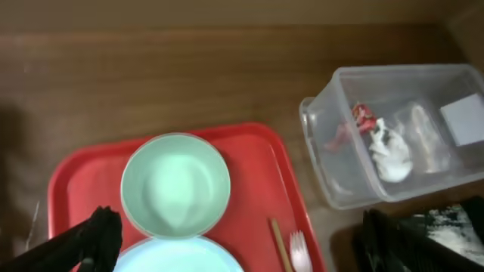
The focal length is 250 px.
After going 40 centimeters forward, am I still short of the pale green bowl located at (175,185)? no
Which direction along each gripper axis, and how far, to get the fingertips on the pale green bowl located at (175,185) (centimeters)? left by 8.6 / down by 12.5 / forward by 18.7
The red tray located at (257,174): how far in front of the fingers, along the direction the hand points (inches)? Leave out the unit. 8.9
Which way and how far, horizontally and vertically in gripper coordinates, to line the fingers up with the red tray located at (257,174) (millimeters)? right by 22 / down by 134
